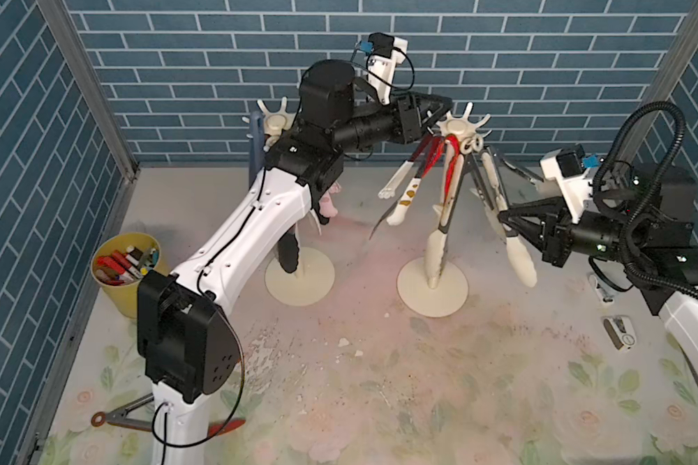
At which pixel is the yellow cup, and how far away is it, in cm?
(120, 242), 91.0 cm
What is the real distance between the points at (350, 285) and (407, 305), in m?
0.12
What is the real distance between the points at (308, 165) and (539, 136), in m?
0.78
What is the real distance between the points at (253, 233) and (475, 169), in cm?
34.8
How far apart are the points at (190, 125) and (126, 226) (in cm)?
26.6
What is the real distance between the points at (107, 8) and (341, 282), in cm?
68.7
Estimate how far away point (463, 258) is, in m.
1.07
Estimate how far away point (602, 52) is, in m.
1.04
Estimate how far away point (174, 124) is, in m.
1.18
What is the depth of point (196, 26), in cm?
99.4
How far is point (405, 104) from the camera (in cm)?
67.0
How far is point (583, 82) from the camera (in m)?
1.10
